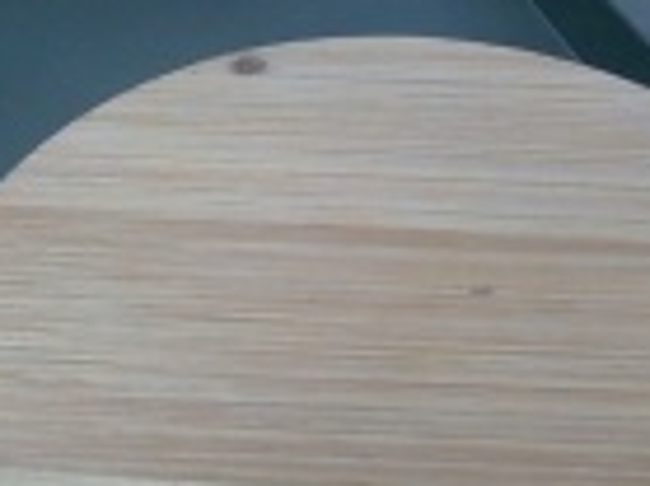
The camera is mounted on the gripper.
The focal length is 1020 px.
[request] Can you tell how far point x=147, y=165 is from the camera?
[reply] 75 mm
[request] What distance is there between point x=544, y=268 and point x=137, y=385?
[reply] 28 mm
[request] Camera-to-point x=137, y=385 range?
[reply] 62 mm
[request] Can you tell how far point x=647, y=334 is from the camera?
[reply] 65 mm
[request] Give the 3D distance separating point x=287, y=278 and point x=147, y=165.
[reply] 15 mm
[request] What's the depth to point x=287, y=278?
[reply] 68 mm
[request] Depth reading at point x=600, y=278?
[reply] 69 mm
